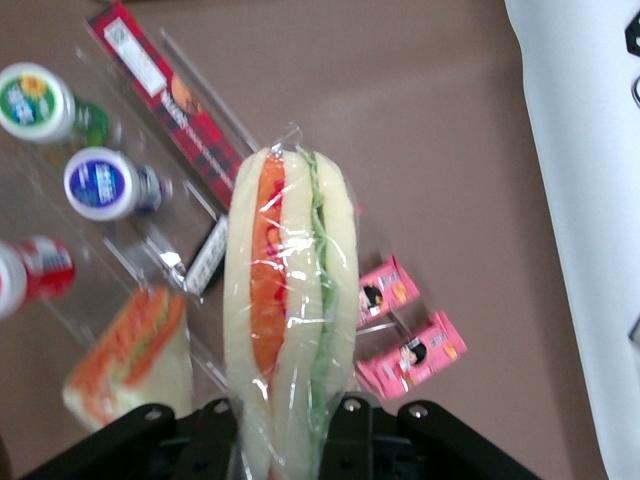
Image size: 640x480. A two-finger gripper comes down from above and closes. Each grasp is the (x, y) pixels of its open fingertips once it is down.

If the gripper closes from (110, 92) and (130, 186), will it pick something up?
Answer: No

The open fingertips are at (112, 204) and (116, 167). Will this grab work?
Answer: No

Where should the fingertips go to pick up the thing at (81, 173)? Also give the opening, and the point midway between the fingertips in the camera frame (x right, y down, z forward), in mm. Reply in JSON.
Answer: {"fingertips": [[111, 230], [117, 141]], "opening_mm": 78, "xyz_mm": [-185, -48, 338]}

